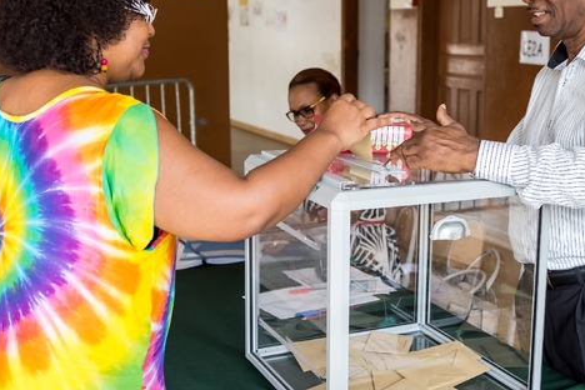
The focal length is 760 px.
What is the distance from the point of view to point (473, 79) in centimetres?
620

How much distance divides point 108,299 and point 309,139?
349 mm

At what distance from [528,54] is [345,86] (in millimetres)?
2857

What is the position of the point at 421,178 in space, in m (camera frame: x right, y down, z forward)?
(0.21, -0.03, 1.25)

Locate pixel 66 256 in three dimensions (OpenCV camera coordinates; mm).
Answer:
(-289, 79, 990)

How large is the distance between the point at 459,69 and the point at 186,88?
2525 millimetres

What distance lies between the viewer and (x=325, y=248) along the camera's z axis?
1.20 m

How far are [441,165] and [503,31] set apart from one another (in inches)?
178

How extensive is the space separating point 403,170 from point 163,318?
1.58ft

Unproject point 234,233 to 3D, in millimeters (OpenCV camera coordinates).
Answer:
(-75, 49, 982)

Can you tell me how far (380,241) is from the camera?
56.1 inches

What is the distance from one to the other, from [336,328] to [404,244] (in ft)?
1.41

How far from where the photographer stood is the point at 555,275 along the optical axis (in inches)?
63.8

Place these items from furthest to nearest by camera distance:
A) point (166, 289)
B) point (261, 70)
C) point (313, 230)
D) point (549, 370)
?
point (261, 70) > point (549, 370) > point (313, 230) > point (166, 289)

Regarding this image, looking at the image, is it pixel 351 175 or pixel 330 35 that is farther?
pixel 330 35

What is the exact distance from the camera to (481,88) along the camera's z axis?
240 inches

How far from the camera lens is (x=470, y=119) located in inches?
249

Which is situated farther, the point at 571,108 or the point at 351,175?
the point at 571,108

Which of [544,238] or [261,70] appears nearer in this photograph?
[544,238]

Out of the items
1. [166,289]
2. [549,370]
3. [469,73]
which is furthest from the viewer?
[469,73]

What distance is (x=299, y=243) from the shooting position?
1393 millimetres

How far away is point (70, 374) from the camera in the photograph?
1022mm

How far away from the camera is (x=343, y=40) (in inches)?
304
